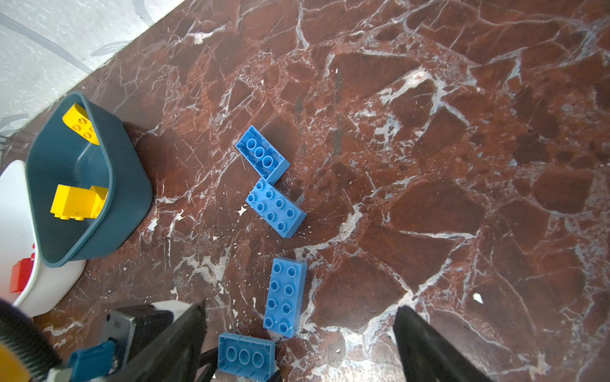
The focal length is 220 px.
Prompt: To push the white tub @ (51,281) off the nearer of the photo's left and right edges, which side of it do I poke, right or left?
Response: right

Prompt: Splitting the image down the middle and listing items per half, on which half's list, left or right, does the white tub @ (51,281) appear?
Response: left

